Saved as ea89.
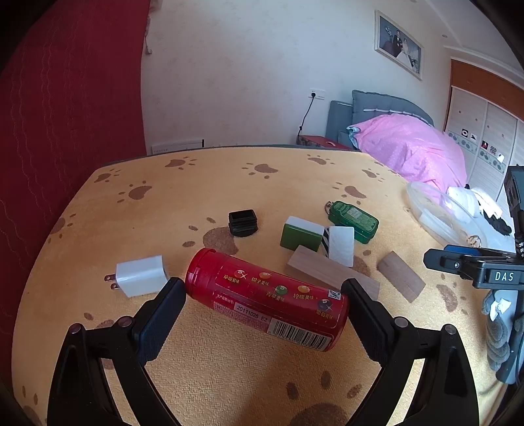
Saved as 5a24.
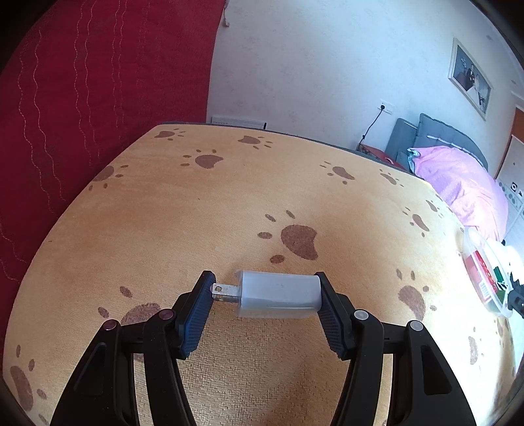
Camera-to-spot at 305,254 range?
0.179 meters

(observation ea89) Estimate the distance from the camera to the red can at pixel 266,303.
0.095 meters

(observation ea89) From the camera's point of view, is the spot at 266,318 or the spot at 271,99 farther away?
the spot at 271,99

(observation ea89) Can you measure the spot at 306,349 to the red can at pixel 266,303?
0.069 meters

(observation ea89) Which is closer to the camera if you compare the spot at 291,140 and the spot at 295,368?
the spot at 295,368

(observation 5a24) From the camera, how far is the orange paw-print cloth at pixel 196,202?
0.203 meters

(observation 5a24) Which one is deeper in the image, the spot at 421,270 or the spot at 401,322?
the spot at 421,270

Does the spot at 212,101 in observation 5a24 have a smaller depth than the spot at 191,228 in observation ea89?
nope

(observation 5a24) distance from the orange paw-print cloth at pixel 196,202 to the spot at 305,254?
0.121 meters

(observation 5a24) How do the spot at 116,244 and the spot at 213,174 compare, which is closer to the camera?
the spot at 116,244

